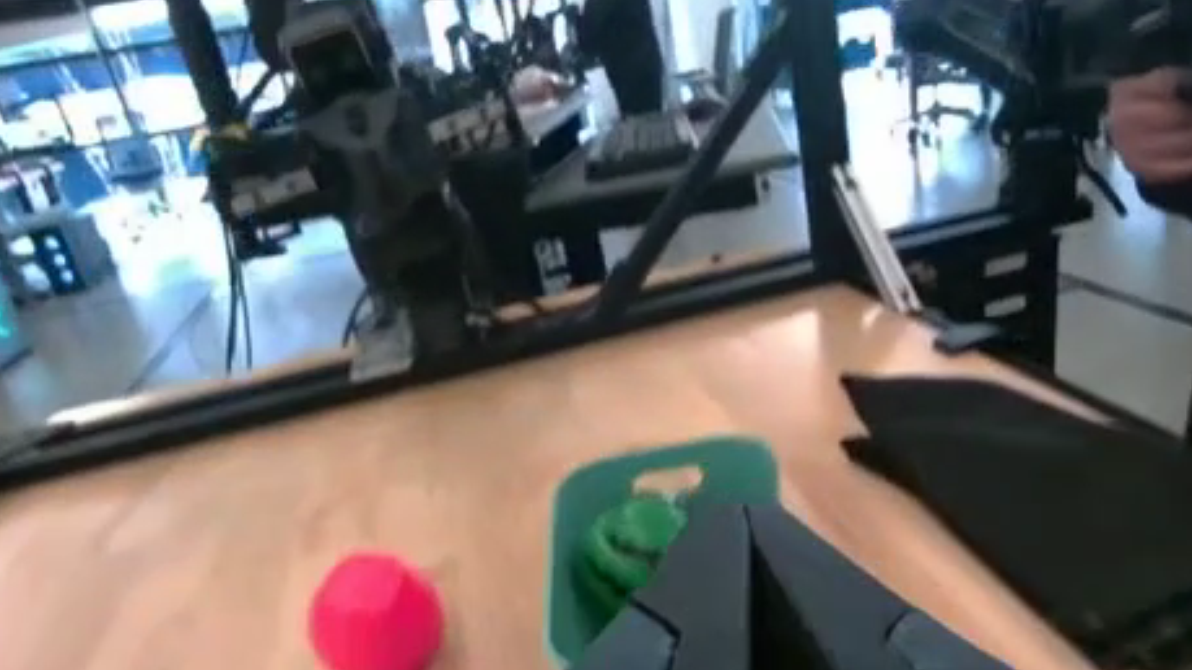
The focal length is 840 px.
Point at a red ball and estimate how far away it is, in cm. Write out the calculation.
Pixel: (375, 608)
Opposite edges: (320, 585), (430, 659)
Size in the image = √((430 - 320)² + (659 - 585)²) = 133 px
Real size ≈ 5.7 cm
Distance from the camera = focal length × real size / size in the image = 840 × 5.7 / 133 = 36.0 cm
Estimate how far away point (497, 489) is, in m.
0.526
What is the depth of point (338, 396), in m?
0.705
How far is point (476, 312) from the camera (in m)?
0.741
